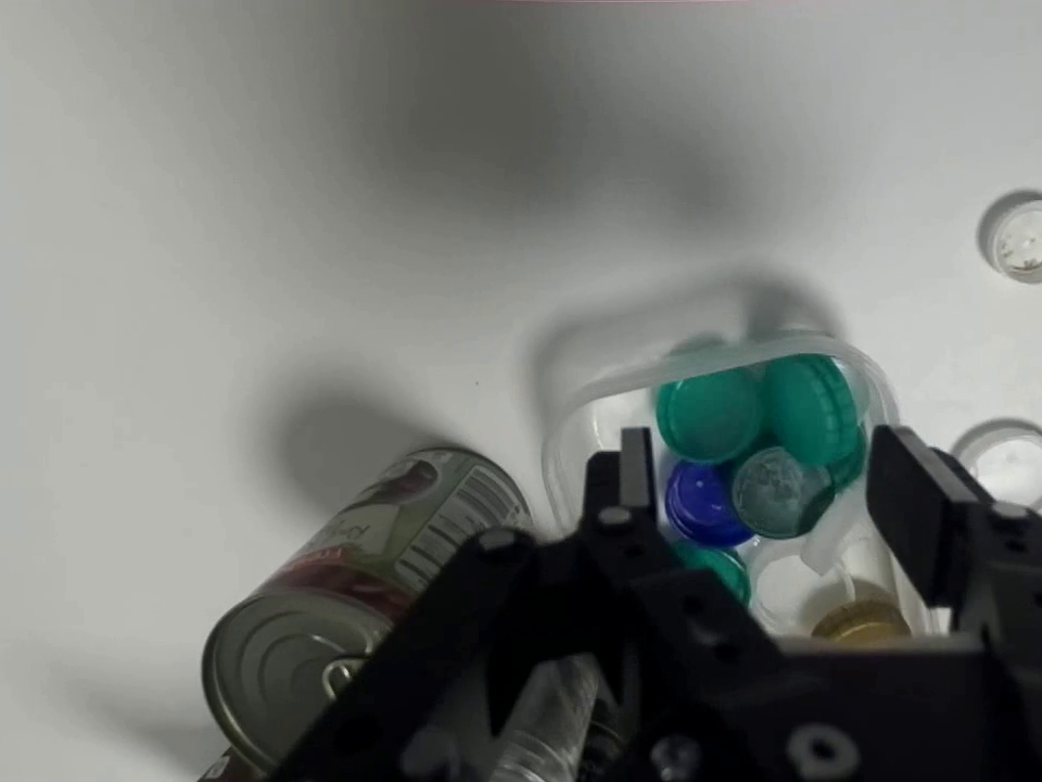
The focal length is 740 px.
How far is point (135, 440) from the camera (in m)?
0.327
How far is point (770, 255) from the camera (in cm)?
26.5
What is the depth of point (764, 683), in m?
0.081
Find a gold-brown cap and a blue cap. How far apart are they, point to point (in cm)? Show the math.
Gold-brown cap: pixel (860, 620), depth: about 28.4 cm
Blue cap: pixel (703, 503), depth: about 28.3 cm
Offset in the image plane: about 7.5 cm
Depth offset = 28.4 - 28.3 = 0.1 cm
Straight-line distance = sqrt(offset in the image plane^2 + depth offset^2) = sqrt(7.5^2 + 0.1^2) = 7.5 cm
